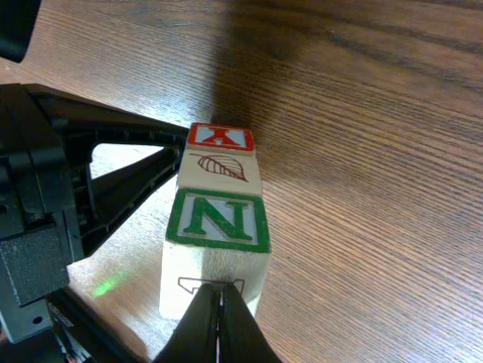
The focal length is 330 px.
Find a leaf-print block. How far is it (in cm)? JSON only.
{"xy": [213, 170], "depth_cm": 12.3}
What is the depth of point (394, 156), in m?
0.129
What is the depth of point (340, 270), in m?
0.159
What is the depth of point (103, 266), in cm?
31.0
